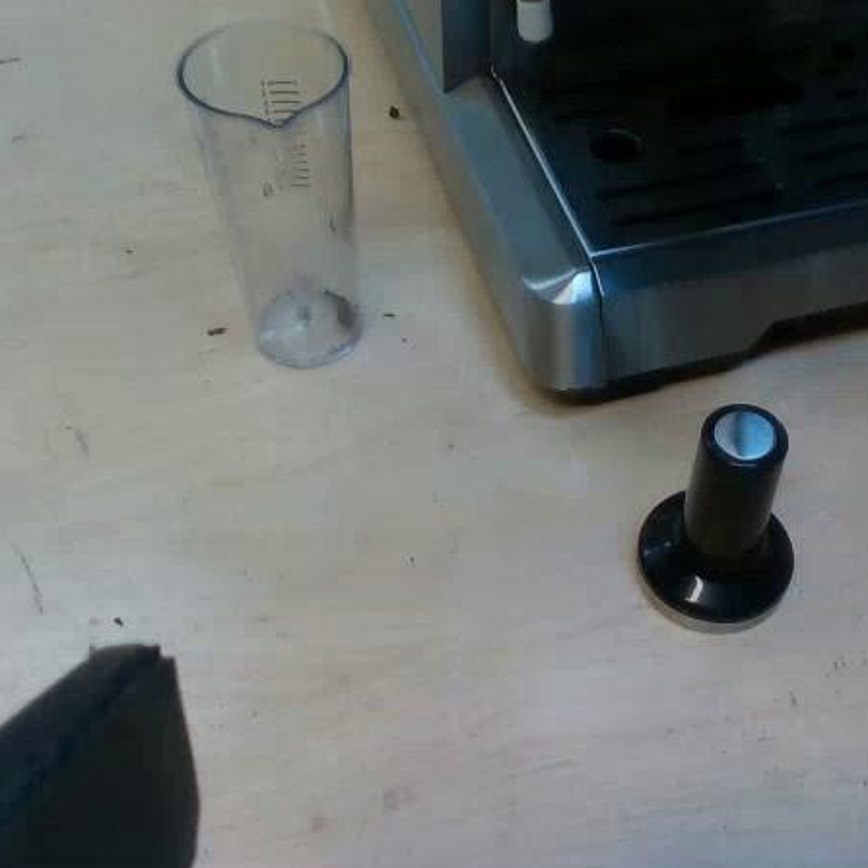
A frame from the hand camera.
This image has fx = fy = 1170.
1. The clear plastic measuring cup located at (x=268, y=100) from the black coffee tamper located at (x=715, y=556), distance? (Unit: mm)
208
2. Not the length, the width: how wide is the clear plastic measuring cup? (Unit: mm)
44
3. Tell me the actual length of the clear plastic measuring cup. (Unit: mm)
117
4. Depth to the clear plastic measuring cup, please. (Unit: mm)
390
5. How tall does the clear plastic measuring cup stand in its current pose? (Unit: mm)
111
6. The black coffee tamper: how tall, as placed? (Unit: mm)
68
